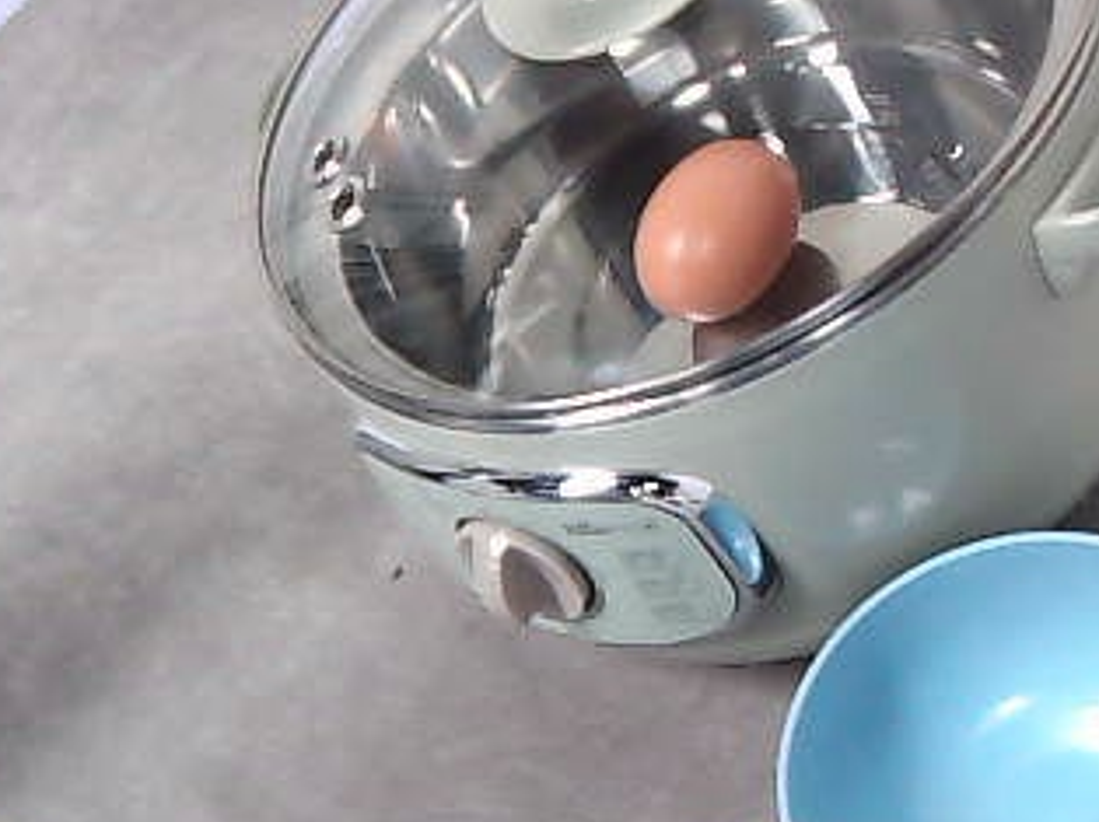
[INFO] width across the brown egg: 43 millimeters
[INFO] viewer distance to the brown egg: 446 millimeters
